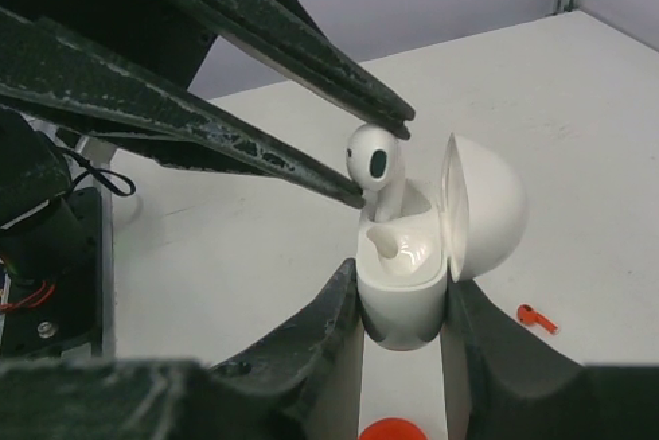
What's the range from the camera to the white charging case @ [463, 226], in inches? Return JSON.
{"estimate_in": 4.4}
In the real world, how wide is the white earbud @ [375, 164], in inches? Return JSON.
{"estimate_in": 0.5}
